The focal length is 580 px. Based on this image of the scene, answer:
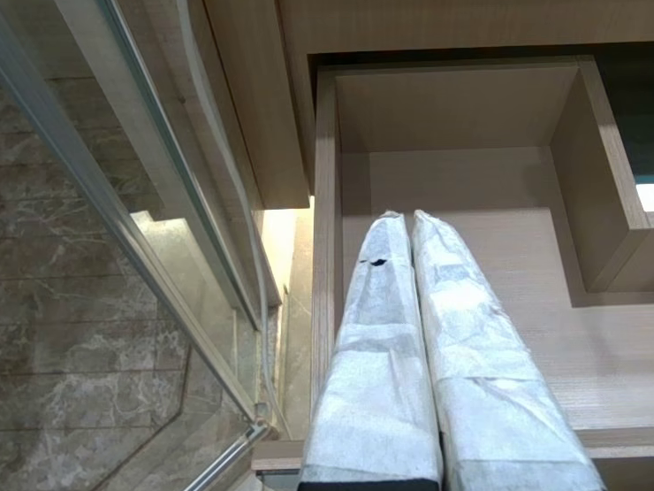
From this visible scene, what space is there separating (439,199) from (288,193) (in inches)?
6.99

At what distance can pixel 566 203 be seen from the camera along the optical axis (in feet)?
1.979

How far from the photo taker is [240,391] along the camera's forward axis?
64.6cm

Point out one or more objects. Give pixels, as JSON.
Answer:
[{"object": "glass partition", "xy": [82, 156]}]

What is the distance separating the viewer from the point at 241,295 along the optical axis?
27.63 inches

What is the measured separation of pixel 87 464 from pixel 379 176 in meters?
0.499

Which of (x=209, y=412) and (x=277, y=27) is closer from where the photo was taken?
(x=277, y=27)

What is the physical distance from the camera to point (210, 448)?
27.83 inches

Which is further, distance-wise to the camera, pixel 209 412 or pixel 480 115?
pixel 209 412

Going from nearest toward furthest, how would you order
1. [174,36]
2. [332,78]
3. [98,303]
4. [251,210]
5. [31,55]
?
[31,55]
[174,36]
[332,78]
[251,210]
[98,303]

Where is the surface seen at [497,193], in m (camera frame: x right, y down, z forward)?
(0.190, -0.057, 0.627)

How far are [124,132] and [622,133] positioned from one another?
0.600m

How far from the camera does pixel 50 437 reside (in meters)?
0.727

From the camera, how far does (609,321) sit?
53.8cm

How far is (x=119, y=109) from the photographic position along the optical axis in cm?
39.5

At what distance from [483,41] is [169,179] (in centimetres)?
30.6

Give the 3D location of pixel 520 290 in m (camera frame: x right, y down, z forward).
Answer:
(0.195, 0.046, 0.563)

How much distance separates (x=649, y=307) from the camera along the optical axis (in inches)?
21.38
